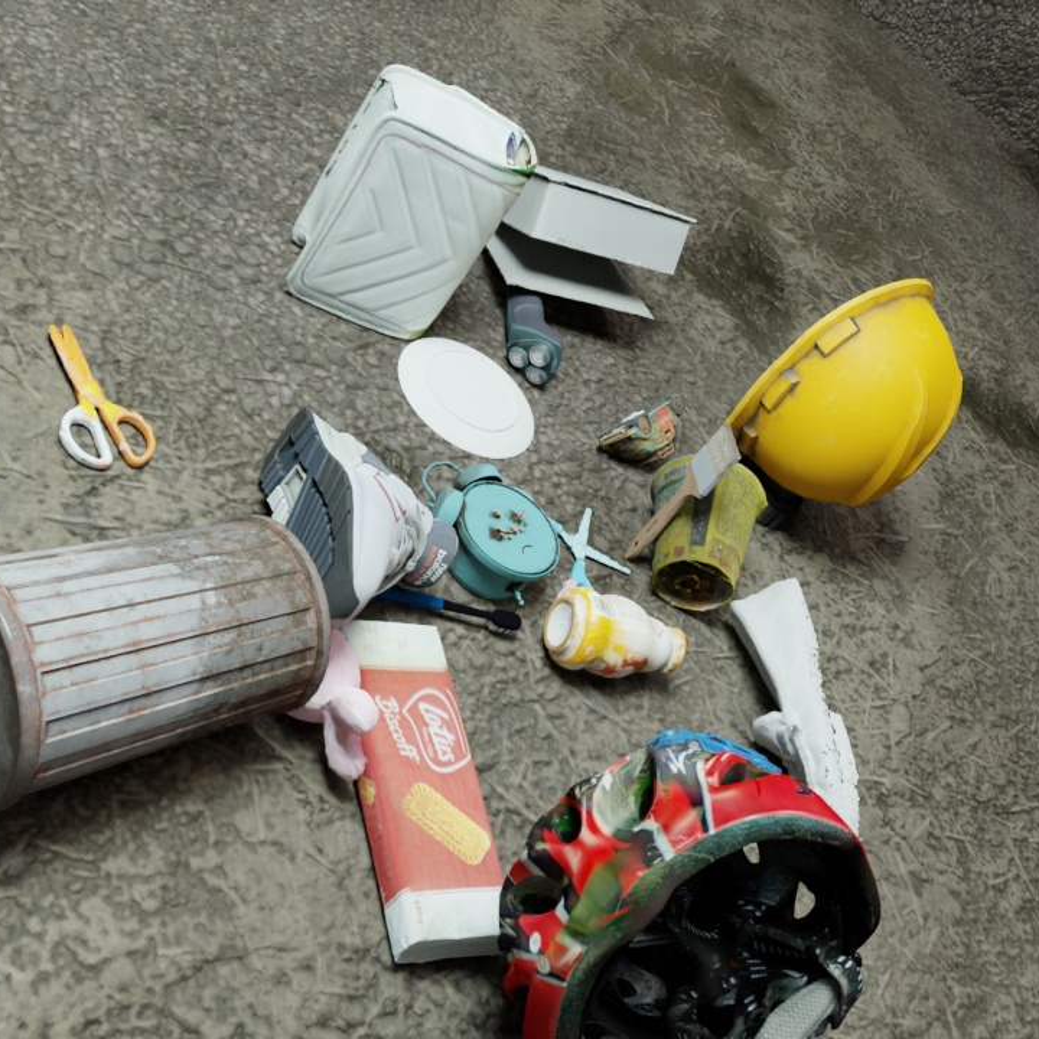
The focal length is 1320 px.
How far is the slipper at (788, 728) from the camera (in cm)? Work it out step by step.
Edge pixels: (775, 583), (856, 834)
True size across the line of sight ≈ 21.0 cm
Apparent size = √((856 − 775)² + (834 − 583)²) = 264 px
Distance = focal length × true size / apparent size = 1320 × 21.0 / 264 = 105.0 cm
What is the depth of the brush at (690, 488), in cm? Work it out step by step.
Edge pixels: (733, 431), (625, 558)
True size across the line of sight ≈ 13.7 cm
Apparent size = √((733 − 625)² + (558 − 431)²) = 167 px
Distance = focal length × true size / apparent size = 1320 × 13.7 / 167 = 108.3 cm
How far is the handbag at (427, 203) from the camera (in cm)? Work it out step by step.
Edge pixels: (471, 94), (341, 318)
True size across the line of sight ≈ 21.2 cm
Apparent size = √((471 − 341)² + (318 − 94)²) = 259 px
Distance = focal length × true size / apparent size = 1320 × 21.2 / 259 = 108.0 cm
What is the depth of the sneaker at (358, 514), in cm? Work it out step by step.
Edge pixels: (277, 438), (430, 586)
True size across the line of sight ≈ 14.2 cm
Apparent size = √((430 − 277)² + (586 − 438)²) = 213 px
Distance = focal length × true size / apparent size = 1320 × 14.2 / 213 = 88.0 cm
